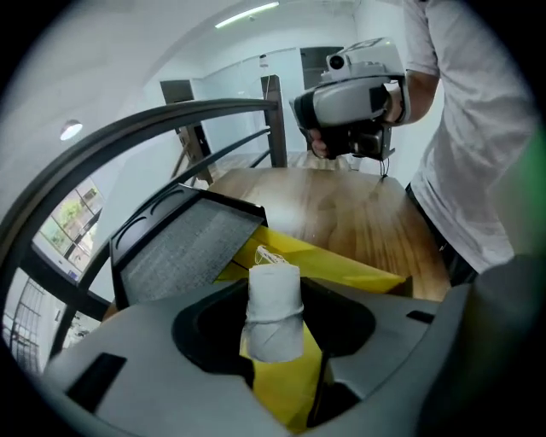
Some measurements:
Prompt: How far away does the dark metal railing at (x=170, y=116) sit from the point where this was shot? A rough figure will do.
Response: That's 10 inches.

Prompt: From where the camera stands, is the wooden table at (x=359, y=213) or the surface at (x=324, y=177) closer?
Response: The nearer one is the wooden table at (x=359, y=213).

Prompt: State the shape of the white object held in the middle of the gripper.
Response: Roughly cylindrical

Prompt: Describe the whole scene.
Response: A wide-angle view shows a bright indoor room with white walls, a wooden surface and a dark curved railing on the left. A person on the right holds a grey and black device, and the gripper in the foreground has a white string-wrapped object between its jaws. A yellow sheet-like item and a dark-framed grey panel lie behind it.

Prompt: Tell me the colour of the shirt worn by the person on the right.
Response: The shirt is white.

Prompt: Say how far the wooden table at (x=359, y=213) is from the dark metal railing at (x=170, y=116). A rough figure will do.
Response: Close to 22 inches.

